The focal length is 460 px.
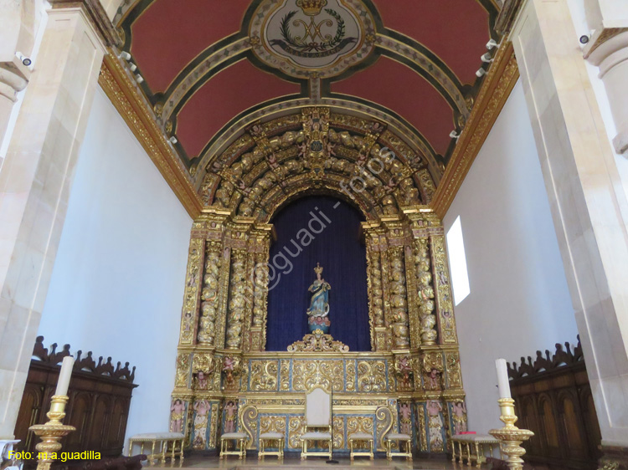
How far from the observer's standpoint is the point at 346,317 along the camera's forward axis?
11.4 meters

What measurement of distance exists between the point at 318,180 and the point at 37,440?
8628 millimetres

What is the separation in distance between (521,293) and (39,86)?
5.98 m

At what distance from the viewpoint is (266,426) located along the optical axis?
31.6 feet

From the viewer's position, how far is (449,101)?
872cm

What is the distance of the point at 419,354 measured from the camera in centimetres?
962

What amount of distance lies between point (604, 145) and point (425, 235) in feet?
21.6

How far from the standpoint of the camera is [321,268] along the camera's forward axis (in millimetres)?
11867

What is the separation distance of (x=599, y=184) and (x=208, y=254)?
8.19 m

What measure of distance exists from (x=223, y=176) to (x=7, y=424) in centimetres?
788

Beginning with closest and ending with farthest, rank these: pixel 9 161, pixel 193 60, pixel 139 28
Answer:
pixel 9 161 < pixel 139 28 < pixel 193 60

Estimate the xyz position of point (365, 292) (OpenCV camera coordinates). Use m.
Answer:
(1.30, 1.45, 11.66)

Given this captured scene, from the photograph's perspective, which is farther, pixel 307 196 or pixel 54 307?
pixel 307 196

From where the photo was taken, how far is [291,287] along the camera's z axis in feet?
38.7

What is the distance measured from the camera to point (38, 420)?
474 cm

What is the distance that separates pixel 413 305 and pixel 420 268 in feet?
2.89

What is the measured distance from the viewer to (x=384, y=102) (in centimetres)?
1039

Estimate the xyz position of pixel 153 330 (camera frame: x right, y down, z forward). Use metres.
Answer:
(-2.84, 1.70, 8.17)

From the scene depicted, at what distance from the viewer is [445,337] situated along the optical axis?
935 centimetres

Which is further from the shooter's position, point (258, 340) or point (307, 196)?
point (307, 196)

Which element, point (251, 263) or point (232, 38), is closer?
point (232, 38)

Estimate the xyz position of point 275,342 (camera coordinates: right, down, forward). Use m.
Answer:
(-0.94, 2.60, 11.13)

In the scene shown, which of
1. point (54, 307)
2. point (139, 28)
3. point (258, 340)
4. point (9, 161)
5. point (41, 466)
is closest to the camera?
point (41, 466)
